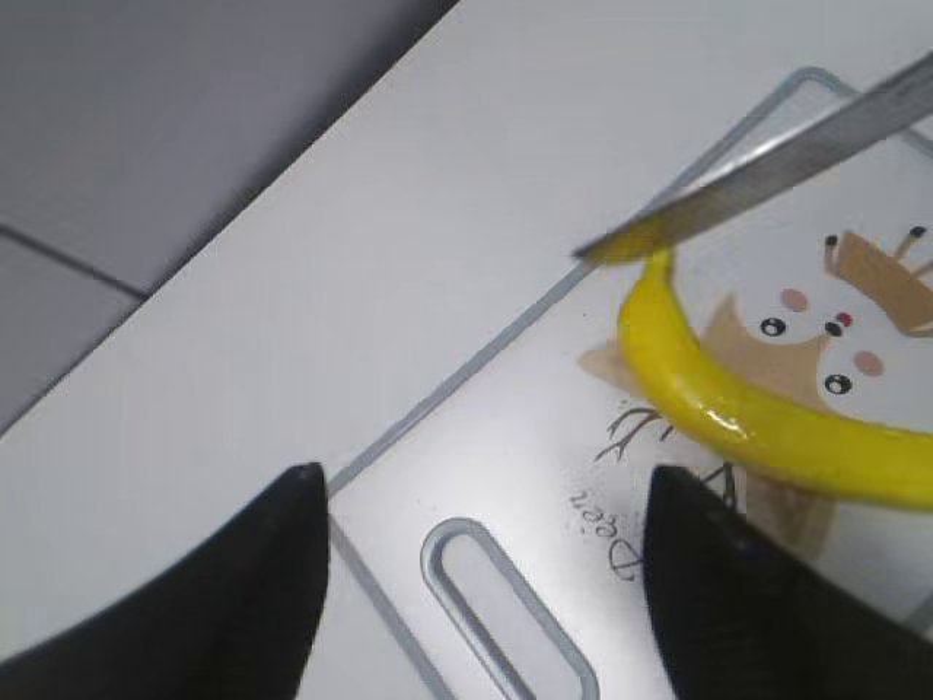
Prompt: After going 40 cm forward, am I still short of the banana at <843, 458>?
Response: no

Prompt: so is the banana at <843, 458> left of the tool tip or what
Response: no

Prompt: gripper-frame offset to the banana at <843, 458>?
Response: right: 15.2 cm, then down: 8.4 cm, then forward: 16.2 cm

